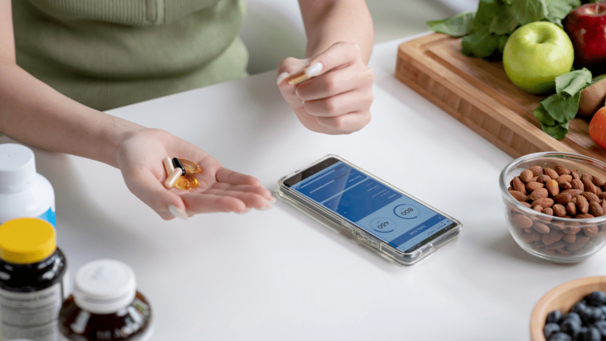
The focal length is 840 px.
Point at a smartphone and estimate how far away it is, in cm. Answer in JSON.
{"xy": [368, 211], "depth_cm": 79.8}
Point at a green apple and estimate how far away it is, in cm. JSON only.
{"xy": [537, 56], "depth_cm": 94.0}
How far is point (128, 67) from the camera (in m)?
1.050
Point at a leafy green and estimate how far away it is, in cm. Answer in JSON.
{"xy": [562, 103], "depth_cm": 90.5}
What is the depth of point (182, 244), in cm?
76.7
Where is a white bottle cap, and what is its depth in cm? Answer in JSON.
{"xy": [104, 286], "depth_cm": 53.6}
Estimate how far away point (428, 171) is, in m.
0.882
